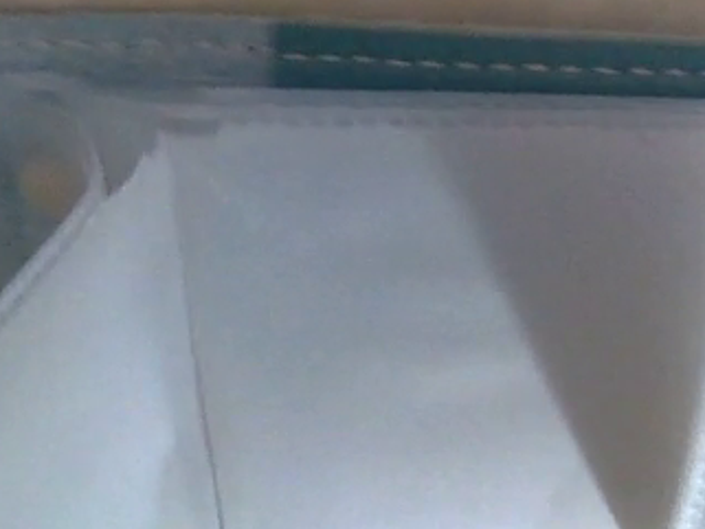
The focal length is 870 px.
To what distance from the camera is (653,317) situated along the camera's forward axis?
9.0 cm

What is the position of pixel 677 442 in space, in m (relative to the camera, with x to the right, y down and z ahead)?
(0.038, 0.021, 0.097)

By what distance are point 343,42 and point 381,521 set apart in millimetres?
57

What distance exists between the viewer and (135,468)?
0.09 metres

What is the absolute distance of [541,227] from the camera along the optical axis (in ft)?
0.28

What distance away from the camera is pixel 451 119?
0.264 ft

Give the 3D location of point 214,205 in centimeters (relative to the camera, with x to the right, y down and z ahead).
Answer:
(-1.3, -0.6, 8.5)

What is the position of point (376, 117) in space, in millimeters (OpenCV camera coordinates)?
(2, -14, 81)

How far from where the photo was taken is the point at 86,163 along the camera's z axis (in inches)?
3.26

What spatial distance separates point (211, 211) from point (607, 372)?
0.04 m

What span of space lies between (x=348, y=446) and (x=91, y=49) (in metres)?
0.05

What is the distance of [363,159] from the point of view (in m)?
0.08

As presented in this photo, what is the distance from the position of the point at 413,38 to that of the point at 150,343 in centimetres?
4.0

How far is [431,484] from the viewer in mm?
100

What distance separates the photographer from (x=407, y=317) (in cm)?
9.0

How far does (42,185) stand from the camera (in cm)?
8.4

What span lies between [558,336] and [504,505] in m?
0.02

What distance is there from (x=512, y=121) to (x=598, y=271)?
1.9cm
